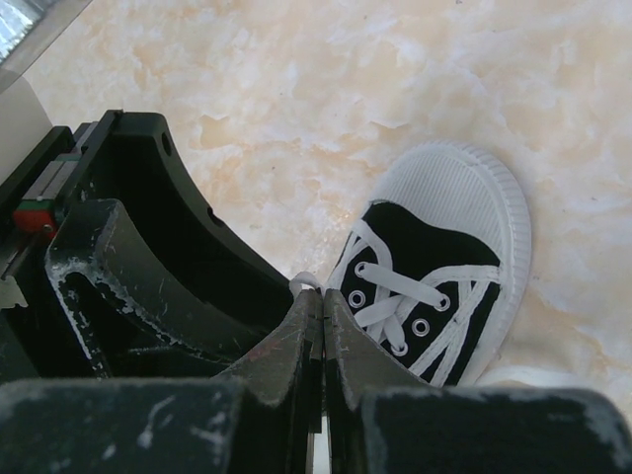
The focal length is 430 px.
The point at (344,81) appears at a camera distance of 0.300 m.
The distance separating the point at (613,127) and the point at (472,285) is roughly 0.118 m.
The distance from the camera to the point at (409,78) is 0.277 m.
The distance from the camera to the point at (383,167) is 0.277 m.
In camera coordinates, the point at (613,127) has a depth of 0.219 m.
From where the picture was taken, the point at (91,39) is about 0.446 m away.
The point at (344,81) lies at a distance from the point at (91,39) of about 0.305 m.
